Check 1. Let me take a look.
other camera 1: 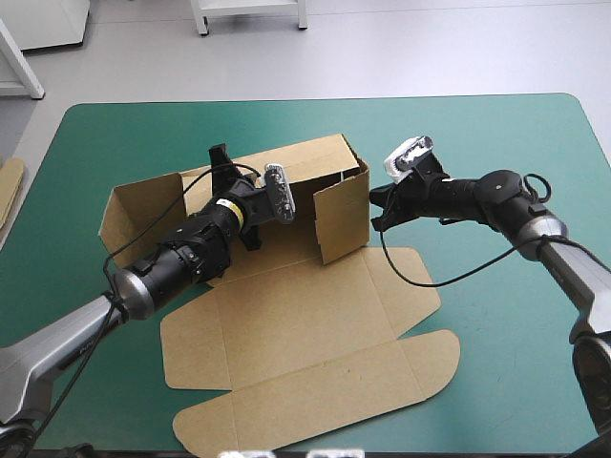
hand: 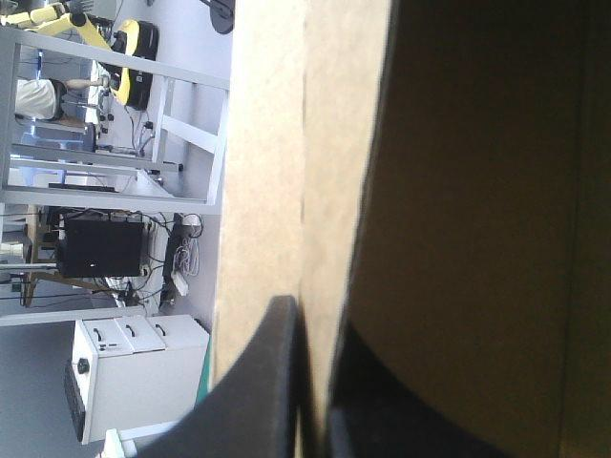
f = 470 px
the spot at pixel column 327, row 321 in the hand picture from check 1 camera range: 0.08m.
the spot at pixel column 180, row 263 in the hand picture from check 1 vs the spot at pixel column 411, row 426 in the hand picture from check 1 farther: The spot at pixel column 180, row 263 in the hand picture from check 1.
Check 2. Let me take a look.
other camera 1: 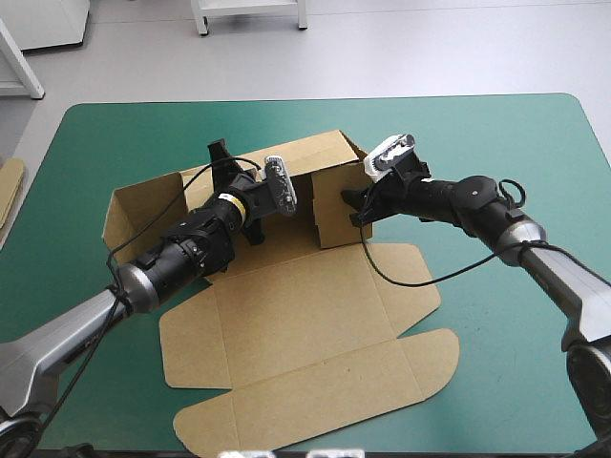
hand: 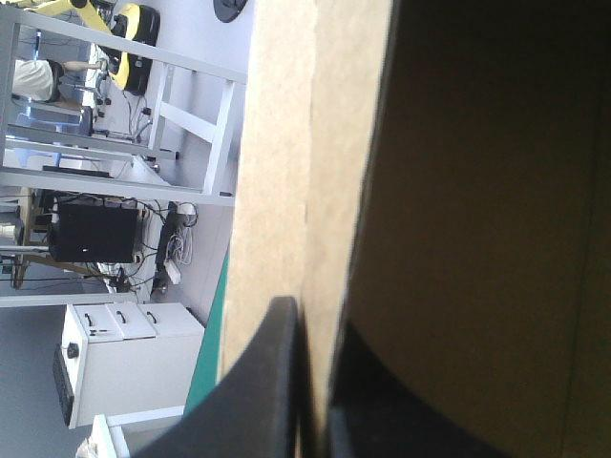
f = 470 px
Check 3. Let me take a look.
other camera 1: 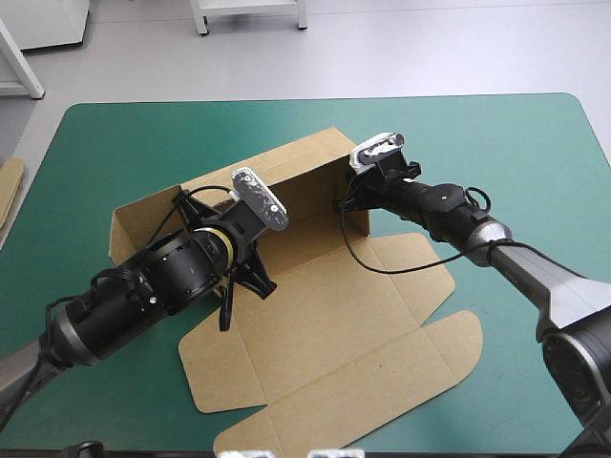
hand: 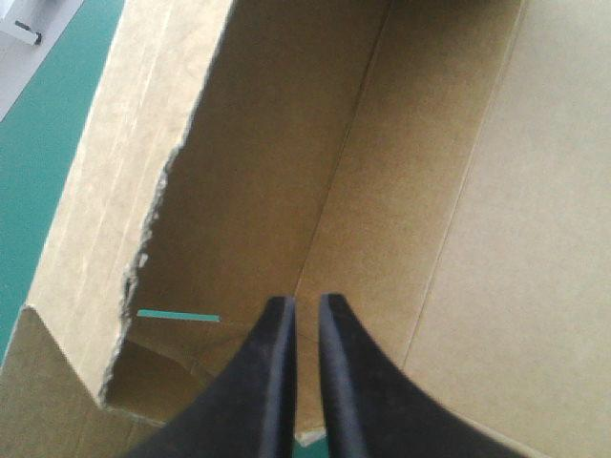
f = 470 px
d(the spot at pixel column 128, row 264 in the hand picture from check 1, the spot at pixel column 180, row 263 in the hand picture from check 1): 0.35m.
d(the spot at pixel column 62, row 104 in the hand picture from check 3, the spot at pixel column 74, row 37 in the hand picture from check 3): 0.08m.
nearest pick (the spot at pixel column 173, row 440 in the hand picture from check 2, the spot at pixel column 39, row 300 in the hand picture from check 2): The spot at pixel column 173, row 440 in the hand picture from check 2.
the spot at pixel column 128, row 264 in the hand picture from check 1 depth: 3.14m.
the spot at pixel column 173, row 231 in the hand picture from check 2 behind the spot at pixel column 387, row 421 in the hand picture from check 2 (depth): 3.04m.
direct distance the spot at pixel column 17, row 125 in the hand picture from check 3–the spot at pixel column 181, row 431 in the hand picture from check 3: 0.63m.
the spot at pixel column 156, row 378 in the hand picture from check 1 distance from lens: 2.29m.
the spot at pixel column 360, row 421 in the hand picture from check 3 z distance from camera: 0.07m.
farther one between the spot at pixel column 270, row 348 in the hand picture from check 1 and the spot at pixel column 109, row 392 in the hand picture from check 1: The spot at pixel column 109, row 392 in the hand picture from check 1.
